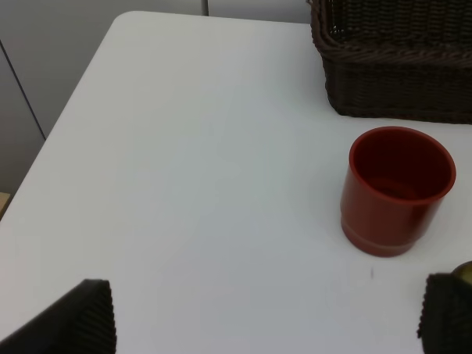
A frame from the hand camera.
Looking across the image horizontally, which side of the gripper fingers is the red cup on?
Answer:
right
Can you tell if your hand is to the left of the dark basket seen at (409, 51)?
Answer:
yes
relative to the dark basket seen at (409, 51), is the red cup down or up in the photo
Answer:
down
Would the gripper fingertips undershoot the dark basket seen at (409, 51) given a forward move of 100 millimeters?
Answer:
yes
